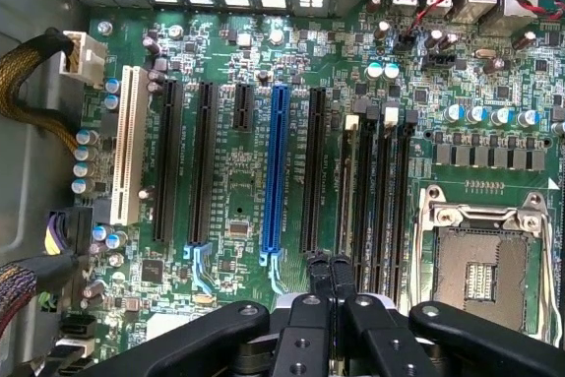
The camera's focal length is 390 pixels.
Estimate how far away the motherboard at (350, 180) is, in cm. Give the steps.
Actual size ≈ 27.1 cm
Opposite edges: (74, 184), (564, 177)
Apparent size = √((564 − 74)² + (184 − 177)²) = 490 px
Depth = focal length × actual size / apparent size = 390 × 27.1 / 490 = 21.6 cm
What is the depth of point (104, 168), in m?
0.220
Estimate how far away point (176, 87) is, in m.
0.210
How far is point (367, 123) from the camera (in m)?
0.207
